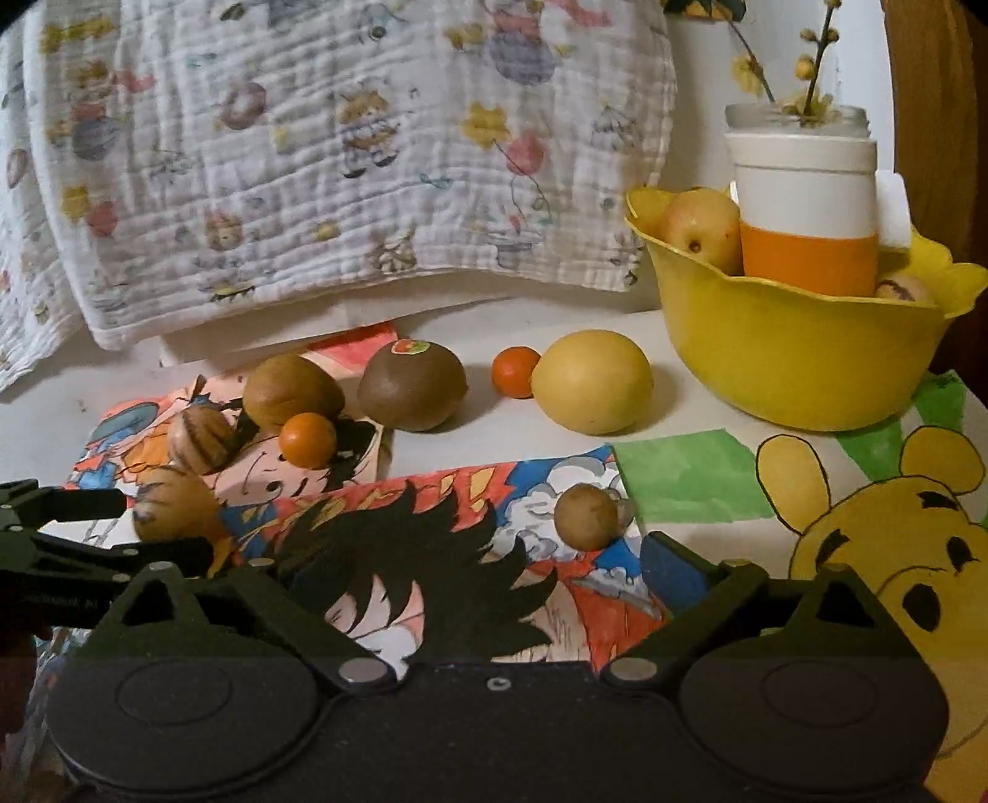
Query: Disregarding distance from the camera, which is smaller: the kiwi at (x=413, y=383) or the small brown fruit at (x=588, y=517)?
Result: small brown fruit
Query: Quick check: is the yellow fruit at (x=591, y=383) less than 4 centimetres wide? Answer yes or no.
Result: No.
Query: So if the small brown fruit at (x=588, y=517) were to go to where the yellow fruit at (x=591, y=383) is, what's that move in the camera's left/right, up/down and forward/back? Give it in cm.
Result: 1.0 to the right; 5.8 up; 4.3 forward
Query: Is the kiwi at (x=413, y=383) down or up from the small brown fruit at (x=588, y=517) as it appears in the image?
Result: up
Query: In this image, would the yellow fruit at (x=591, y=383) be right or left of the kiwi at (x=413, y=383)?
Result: right
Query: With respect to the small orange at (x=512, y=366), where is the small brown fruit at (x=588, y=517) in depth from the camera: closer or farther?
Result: closer
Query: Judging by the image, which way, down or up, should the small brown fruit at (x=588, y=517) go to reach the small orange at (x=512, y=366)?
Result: up
